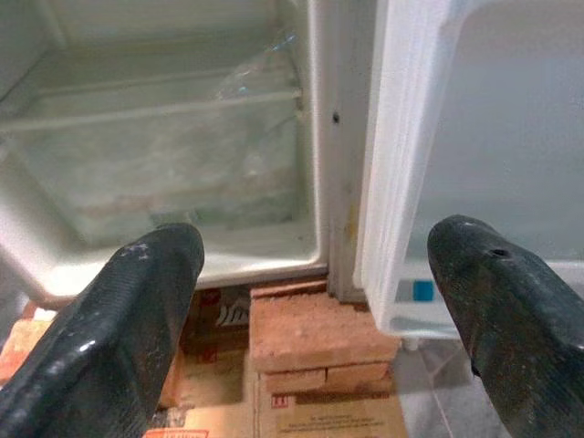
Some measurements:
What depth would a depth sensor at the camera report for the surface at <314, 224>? 55.8 cm.
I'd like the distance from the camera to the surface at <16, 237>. 48.8 cm.
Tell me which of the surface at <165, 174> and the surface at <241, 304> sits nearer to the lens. The surface at <165, 174>.
